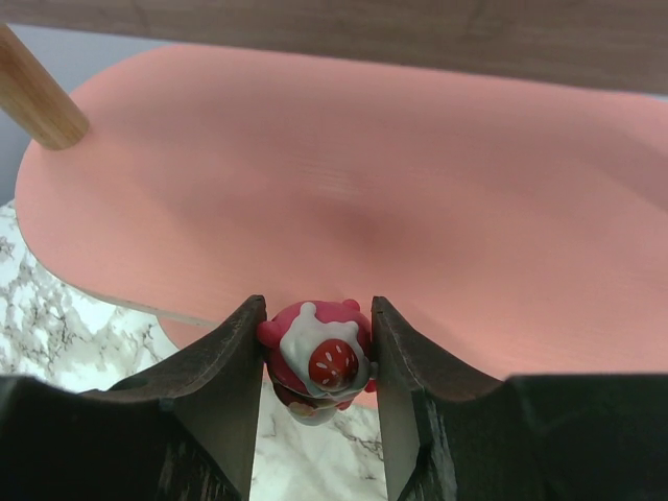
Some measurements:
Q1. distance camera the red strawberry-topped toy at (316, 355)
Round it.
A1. around 11 cm

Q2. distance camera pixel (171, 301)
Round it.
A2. around 19 cm

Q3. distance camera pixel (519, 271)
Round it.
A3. around 18 cm

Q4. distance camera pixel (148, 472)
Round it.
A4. around 5 cm

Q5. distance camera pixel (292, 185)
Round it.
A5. around 21 cm

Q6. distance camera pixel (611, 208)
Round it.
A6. around 19 cm

